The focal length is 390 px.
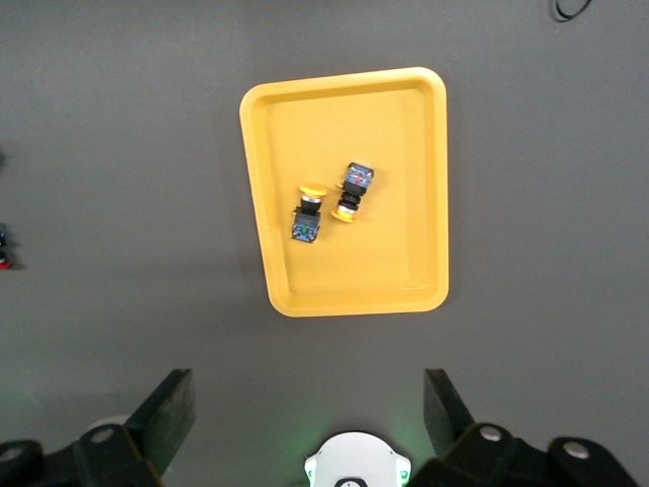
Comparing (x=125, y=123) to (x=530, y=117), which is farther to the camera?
(x=125, y=123)

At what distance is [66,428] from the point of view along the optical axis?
29.83 inches

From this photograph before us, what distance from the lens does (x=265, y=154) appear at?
0.545 metres

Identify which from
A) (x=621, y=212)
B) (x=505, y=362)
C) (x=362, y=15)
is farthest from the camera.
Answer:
(x=505, y=362)

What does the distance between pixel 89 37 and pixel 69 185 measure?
21.8 cm

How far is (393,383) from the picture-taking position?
65.0 cm

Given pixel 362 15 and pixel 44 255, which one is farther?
pixel 44 255

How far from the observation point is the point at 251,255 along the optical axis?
1.993 feet

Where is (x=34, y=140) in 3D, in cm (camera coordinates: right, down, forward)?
(-44.3, -15.8, 58.8)

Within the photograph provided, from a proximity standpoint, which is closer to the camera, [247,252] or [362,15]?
[362,15]

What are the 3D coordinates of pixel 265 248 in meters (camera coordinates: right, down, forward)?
(-0.090, 0.004, 0.571)

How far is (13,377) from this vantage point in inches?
28.84

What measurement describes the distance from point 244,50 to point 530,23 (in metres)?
0.362

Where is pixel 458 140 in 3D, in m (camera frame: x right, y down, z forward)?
(0.177, -0.140, 0.525)

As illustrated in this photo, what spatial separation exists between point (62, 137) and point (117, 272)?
0.221 m

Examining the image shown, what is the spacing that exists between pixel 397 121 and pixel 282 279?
0.281m

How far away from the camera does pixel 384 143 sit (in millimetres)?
536

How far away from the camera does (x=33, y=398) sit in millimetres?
743

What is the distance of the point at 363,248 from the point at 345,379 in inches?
9.25

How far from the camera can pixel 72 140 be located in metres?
0.582

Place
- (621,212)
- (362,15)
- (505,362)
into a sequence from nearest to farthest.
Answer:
(362,15)
(621,212)
(505,362)

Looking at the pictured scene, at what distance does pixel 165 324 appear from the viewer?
26.04 inches

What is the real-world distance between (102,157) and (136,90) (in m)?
0.115
